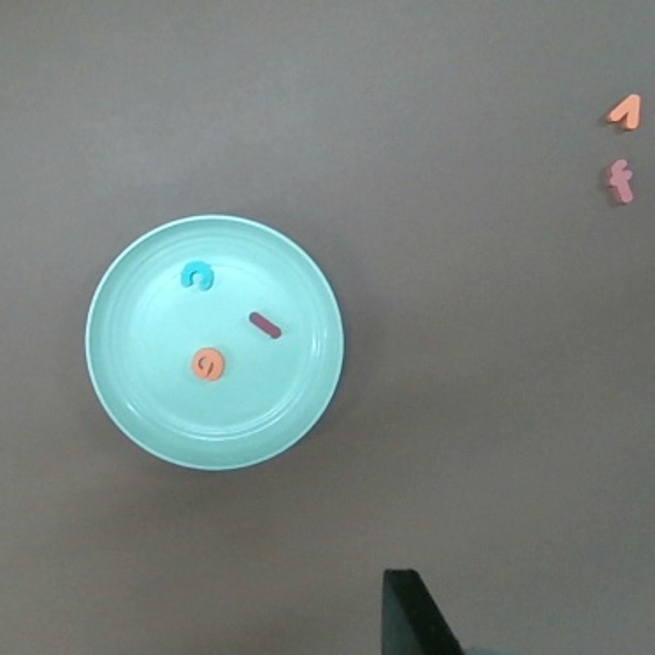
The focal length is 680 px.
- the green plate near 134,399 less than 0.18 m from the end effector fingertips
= no
